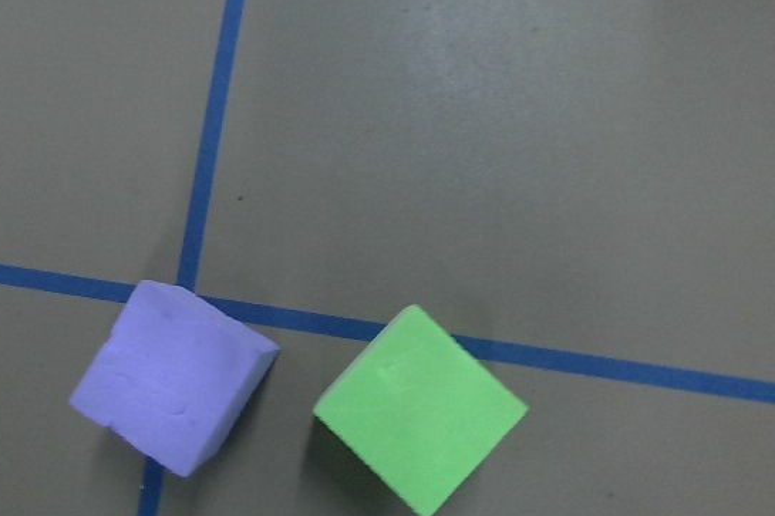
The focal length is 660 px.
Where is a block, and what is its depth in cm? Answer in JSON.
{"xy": [175, 371], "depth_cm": 24.6}
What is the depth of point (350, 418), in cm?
23.2
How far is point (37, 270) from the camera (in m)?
0.31
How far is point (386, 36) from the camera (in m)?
0.31
